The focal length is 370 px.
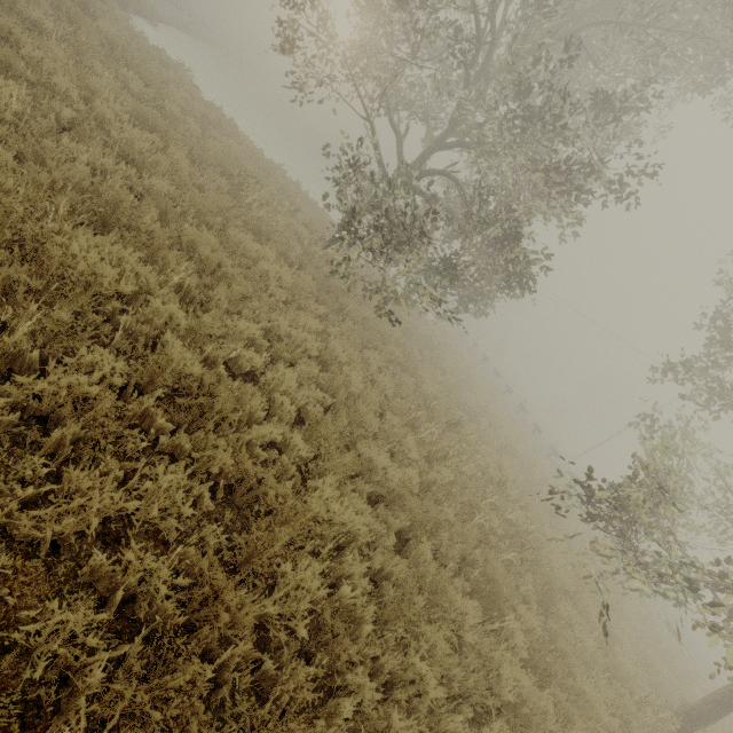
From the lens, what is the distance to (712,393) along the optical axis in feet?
32.6

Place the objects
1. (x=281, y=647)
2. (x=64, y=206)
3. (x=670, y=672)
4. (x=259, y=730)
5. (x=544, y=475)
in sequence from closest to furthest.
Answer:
1. (x=259, y=730)
2. (x=281, y=647)
3. (x=64, y=206)
4. (x=670, y=672)
5. (x=544, y=475)

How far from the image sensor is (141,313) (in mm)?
4102

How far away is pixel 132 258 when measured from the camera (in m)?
4.25

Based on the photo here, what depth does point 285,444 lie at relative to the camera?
4910mm

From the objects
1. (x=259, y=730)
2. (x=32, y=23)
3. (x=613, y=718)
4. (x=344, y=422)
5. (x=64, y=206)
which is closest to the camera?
(x=259, y=730)

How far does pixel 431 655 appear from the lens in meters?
4.37

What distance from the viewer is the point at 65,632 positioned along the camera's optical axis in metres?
2.07

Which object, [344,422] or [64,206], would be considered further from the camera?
[344,422]

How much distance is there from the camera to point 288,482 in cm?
429

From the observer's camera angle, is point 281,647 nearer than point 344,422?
Yes

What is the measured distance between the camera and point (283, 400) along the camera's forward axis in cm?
514

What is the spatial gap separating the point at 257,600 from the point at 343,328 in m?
6.92

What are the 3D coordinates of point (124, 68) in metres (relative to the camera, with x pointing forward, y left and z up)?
(9.45, 6.24, 7.69)

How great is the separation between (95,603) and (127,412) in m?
1.31

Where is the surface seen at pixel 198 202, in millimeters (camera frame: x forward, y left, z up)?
(6953, 3183, 3118)

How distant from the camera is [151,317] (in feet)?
13.8

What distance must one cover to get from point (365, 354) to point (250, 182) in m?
6.72

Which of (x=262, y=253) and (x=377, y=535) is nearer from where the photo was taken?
(x=377, y=535)

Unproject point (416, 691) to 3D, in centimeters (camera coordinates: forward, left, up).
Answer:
(366, -50, -324)

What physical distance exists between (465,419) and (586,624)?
6511 millimetres
